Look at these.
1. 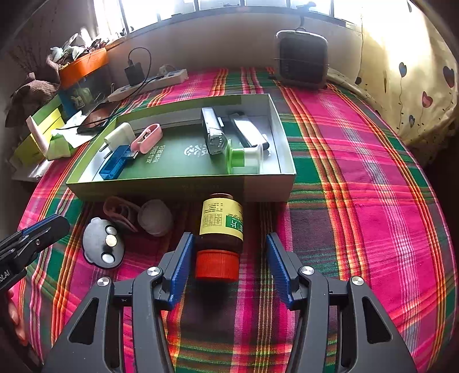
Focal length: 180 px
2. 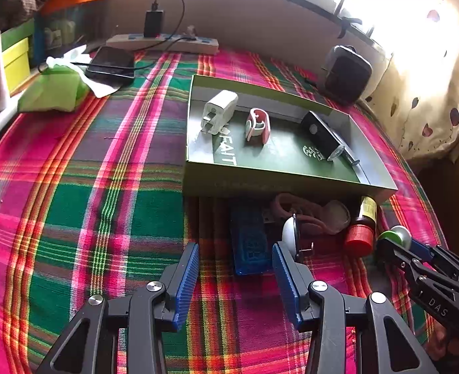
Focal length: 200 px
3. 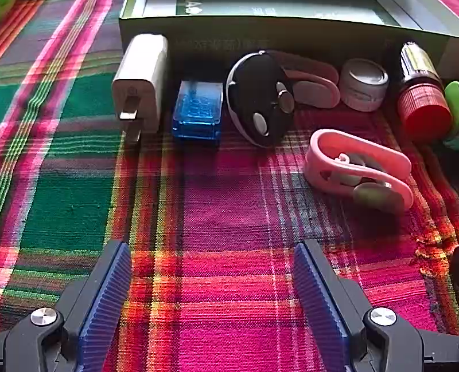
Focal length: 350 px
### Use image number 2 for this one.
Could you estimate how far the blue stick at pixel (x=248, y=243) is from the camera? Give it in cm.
12

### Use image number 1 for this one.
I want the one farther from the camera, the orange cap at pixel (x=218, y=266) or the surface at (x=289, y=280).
orange cap at pixel (x=218, y=266)

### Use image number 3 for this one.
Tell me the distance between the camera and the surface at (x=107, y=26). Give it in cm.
23

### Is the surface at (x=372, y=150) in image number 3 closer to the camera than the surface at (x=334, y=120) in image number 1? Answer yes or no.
Yes.

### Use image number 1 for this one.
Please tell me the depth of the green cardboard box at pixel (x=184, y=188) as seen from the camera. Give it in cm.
13

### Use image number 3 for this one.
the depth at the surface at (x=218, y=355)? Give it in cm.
11

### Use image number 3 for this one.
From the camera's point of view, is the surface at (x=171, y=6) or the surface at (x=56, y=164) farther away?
surface at (x=171, y=6)

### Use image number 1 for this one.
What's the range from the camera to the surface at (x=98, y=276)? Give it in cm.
11

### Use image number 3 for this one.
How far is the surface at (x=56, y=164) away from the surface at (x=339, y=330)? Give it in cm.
14

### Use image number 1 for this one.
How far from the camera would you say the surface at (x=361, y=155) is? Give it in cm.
17

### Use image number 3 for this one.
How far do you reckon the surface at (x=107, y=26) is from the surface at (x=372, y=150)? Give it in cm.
20

